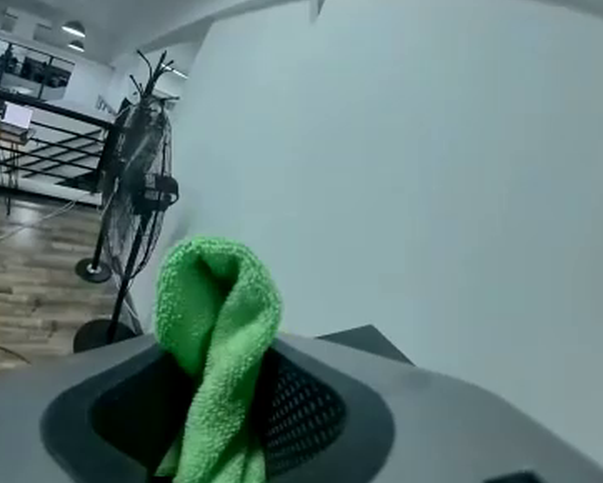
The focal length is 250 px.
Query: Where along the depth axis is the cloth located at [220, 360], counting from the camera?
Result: ~8.5cm
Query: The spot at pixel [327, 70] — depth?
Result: ~80.1cm
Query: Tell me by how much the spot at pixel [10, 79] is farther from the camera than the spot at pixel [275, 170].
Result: ~118.3cm
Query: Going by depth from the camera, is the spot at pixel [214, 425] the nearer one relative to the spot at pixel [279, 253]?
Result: yes
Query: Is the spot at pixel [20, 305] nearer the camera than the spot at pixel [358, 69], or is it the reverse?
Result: the spot at pixel [358, 69]
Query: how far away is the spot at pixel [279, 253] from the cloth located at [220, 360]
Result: ~76.8cm
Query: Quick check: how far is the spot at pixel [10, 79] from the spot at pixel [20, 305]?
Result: ~535.4cm
